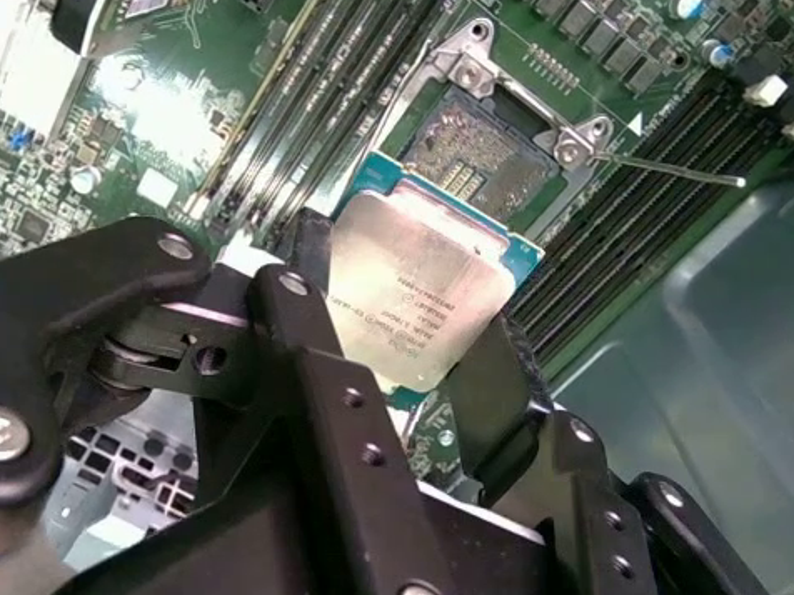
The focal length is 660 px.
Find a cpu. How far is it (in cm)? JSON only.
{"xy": [424, 289], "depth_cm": 15.1}
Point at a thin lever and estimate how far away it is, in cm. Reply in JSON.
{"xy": [681, 172], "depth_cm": 24.0}
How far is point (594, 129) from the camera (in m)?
0.238
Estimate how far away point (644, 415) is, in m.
0.238
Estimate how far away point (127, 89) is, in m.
0.240
